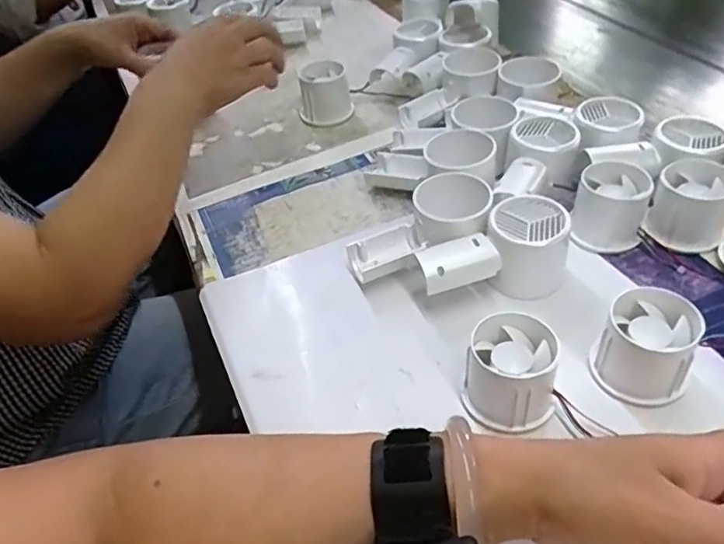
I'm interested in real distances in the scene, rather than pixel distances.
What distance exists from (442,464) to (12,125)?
72.1 centimetres

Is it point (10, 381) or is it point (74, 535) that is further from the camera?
point (10, 381)

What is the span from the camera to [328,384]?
400mm

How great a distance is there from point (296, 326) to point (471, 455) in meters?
0.185

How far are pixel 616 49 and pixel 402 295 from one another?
2.574m

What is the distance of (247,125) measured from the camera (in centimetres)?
64.2

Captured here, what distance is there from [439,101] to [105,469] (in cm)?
46.8

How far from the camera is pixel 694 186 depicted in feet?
1.471

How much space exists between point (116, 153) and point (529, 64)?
404mm

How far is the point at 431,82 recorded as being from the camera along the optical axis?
612mm

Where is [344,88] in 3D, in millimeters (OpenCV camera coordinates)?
(-19, -195, 622)

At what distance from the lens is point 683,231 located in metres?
0.441

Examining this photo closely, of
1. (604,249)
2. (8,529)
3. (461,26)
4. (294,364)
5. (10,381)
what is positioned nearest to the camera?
(8,529)

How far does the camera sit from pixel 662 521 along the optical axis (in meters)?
0.235

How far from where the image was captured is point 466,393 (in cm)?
37.6

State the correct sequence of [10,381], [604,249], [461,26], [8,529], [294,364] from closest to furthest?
[8,529]
[294,364]
[604,249]
[10,381]
[461,26]

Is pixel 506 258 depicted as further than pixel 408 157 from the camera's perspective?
No

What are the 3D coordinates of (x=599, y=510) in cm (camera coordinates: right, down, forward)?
(9.8, 9.9, 24.3)

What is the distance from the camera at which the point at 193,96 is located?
1.553ft

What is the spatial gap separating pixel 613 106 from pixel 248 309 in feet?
1.199

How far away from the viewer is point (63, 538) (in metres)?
0.261

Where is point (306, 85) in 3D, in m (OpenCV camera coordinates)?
(-0.059, -0.196, 0.617)
